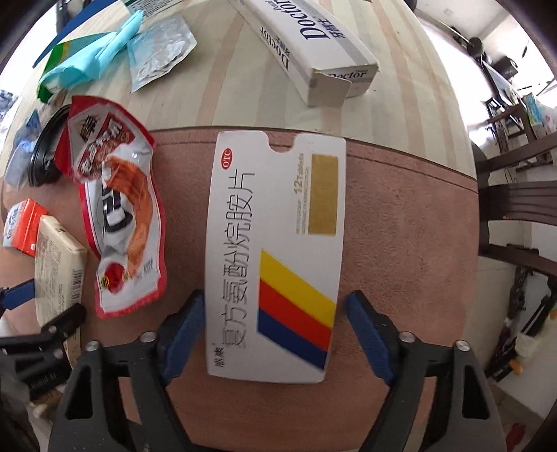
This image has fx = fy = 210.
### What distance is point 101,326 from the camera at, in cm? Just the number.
11.3

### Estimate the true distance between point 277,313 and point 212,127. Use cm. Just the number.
11.1

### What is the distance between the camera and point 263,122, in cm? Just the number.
11.0

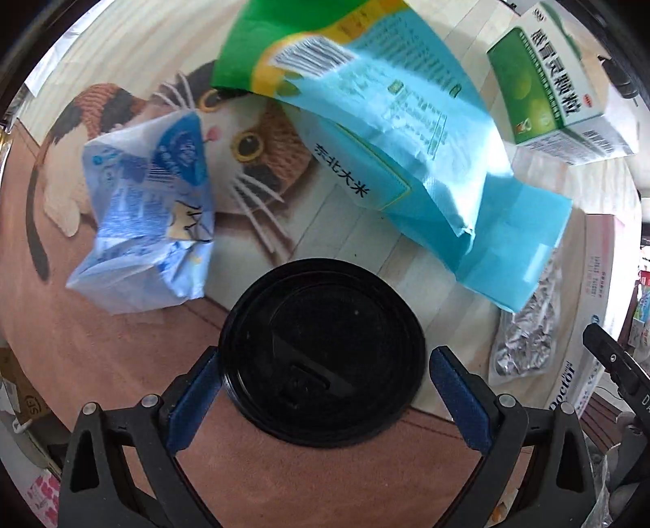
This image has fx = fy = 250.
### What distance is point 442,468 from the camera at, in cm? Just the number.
18.0

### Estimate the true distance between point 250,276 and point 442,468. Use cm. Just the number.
25.8

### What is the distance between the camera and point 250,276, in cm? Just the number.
14.9

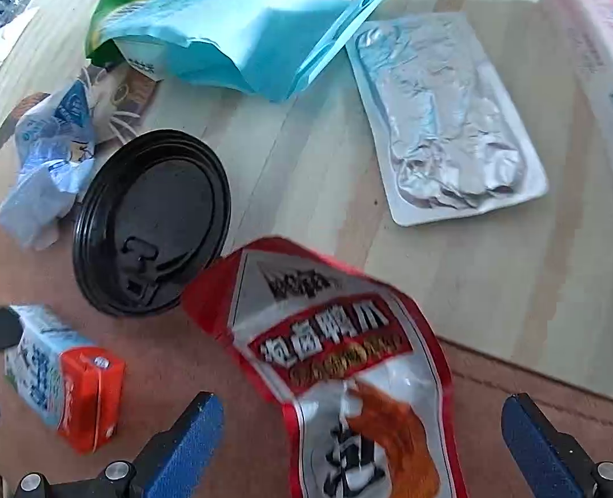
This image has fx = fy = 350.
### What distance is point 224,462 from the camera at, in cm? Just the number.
15.2

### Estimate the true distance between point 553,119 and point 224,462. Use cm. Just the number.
24.5

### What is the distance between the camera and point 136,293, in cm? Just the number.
15.8

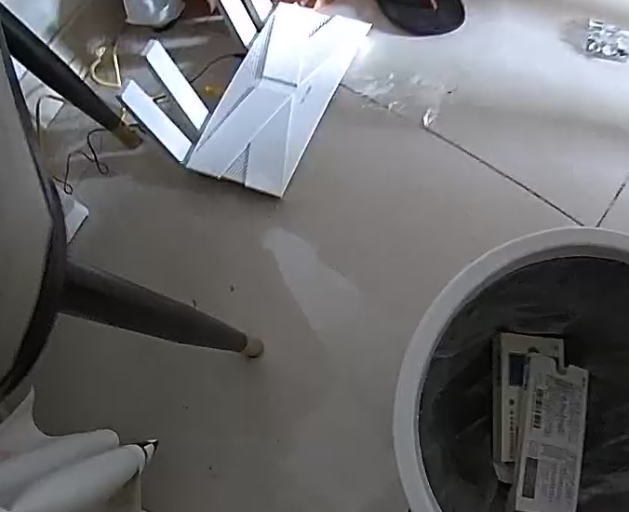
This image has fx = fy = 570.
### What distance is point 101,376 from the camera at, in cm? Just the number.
68.6

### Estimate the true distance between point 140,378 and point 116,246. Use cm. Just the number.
17.7

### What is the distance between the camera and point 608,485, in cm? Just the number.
42.6

